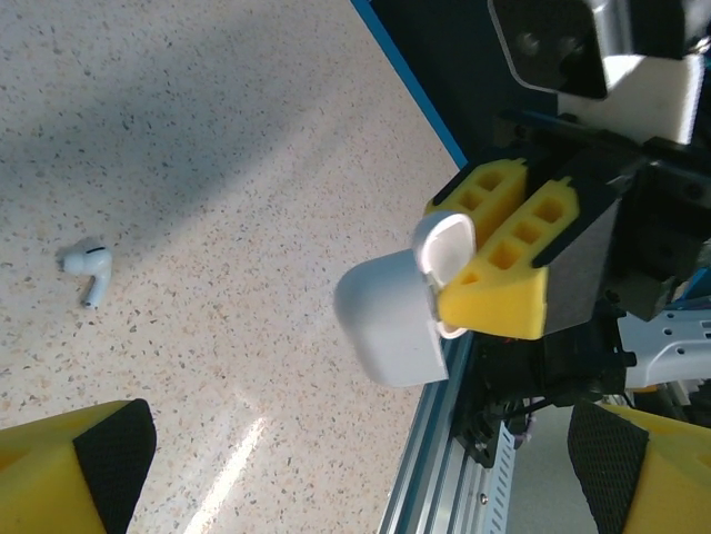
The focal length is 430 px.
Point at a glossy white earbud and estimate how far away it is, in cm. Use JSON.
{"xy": [92, 261], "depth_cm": 22.1}
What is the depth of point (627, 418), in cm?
8.0
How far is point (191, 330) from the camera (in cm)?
26.1
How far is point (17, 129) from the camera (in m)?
0.225
